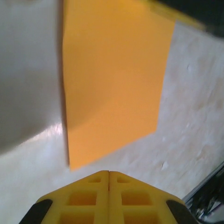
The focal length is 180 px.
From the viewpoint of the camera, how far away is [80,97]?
11.8 centimetres

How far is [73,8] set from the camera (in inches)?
3.84

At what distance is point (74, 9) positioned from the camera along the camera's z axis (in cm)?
9.8

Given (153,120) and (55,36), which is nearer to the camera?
(55,36)

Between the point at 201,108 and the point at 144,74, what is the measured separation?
0.424 feet

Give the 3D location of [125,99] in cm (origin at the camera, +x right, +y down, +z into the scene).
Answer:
(1.1, -1.0, 14.4)

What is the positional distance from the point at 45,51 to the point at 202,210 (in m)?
0.43

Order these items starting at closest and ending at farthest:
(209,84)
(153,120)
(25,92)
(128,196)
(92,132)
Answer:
(128,196) < (25,92) < (92,132) < (153,120) < (209,84)

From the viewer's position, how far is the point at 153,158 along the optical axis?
201 millimetres

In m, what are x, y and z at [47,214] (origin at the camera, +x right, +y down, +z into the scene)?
(-0.020, 0.032, 0.055)

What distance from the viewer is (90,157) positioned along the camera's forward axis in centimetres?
14.0

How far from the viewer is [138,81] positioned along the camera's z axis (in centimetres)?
14.7

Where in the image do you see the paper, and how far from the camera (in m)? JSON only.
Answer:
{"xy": [110, 79], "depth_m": 0.129}

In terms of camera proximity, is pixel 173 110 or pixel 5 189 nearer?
pixel 5 189

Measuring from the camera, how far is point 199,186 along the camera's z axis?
34.0cm

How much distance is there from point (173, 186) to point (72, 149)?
0.19m

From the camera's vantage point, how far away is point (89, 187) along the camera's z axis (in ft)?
0.24

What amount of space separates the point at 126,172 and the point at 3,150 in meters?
0.11
